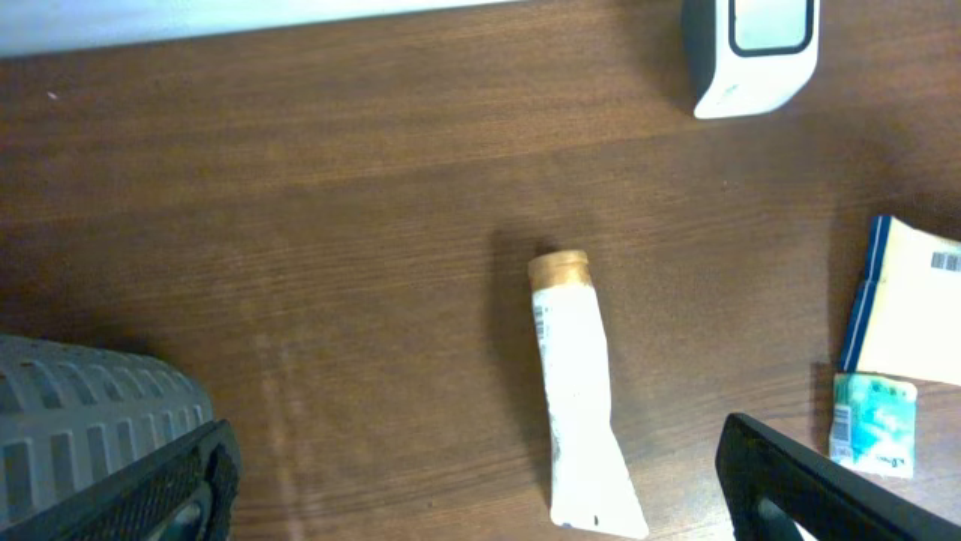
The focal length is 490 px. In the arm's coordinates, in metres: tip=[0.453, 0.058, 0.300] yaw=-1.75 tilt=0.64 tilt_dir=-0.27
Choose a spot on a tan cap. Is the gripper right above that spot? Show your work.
Tan cap: at (556, 269)
Spot straight below the gripper: (456, 379)
Error right in the picture ≈ 0.076 m
Error up in the picture ≈ 0.086 m
Picture right, in the arm's axes = (cos(yaw), sin(yaw)) = (cos(-1.75), sin(-1.75)) = (-0.178, -0.984)
Picture up, in the arm's axes = (-sin(yaw), cos(yaw)) = (0.984, -0.178)
Move = error right · picture right + error up · picture up = 0.076 · (-0.178, -0.984) + 0.086 · (0.984, -0.178) = (0.071, -0.090) m
Goal = tip + move = (0.453, 0.058) + (0.071, -0.090) = (0.524, -0.032) m
Distance to move = √(0.071² + (-0.090)²) = 0.115 m
Lined up (within 0.02 m)? 0.115 ≥ 0.02, so no
